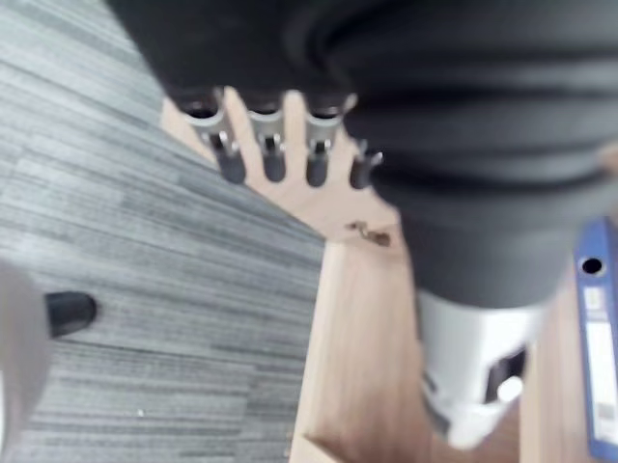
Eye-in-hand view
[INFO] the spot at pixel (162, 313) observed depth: 52 centimeters
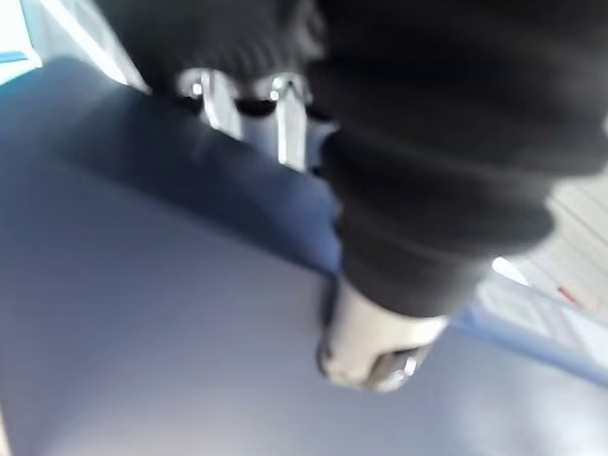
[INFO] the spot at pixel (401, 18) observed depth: 4 centimeters
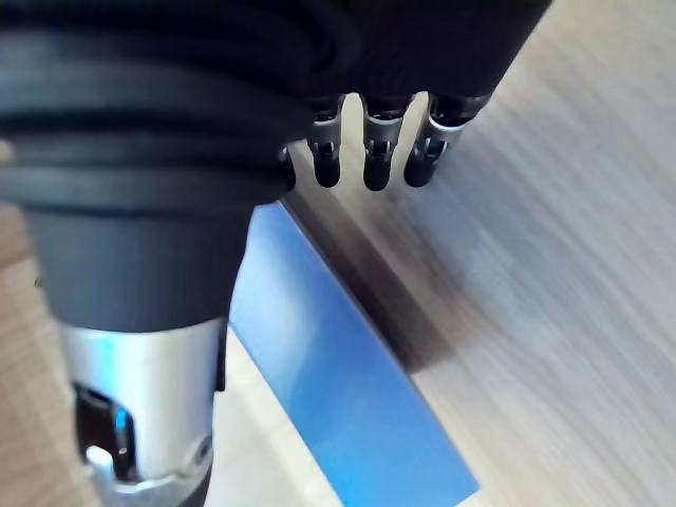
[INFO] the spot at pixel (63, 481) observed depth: 31 centimeters
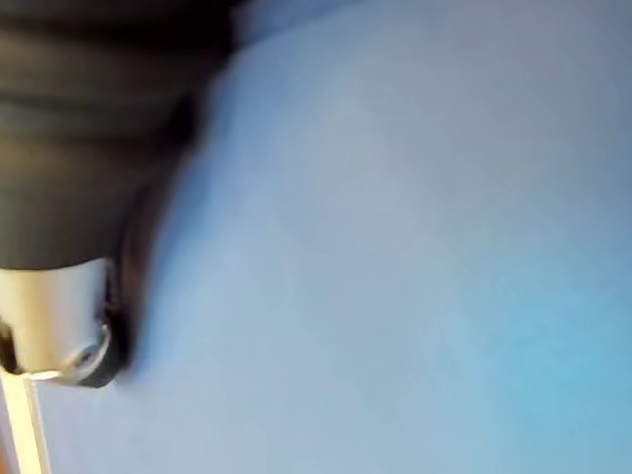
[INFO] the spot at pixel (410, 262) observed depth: 7 centimeters
